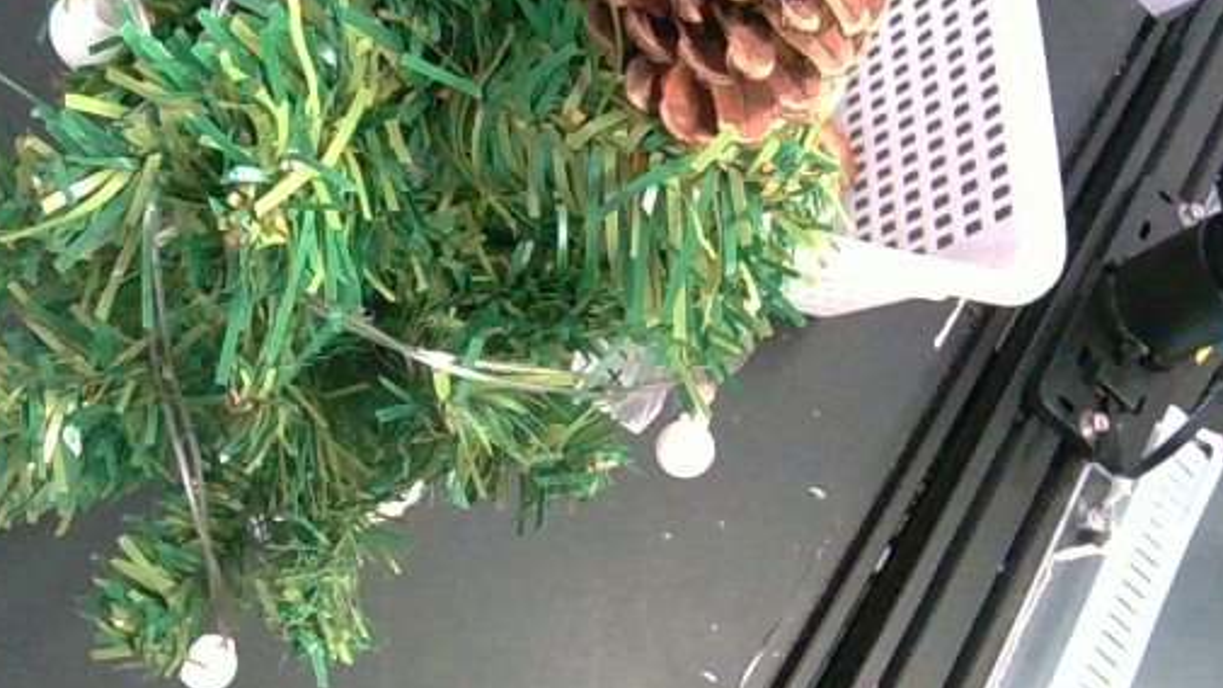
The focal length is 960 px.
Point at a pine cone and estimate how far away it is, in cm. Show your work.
Location: (749, 3)
Endpoints: (587, 23), (877, 23)
Size in the image = 877 − 587 = 290 px
Actual size ≈ 3.8 cm
Distance = focal length × actual size ÷ size in the image = 960 × 3.8 ÷ 290 = 12.6 cm
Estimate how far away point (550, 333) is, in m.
0.203
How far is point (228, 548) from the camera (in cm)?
21.3
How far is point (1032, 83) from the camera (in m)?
0.409
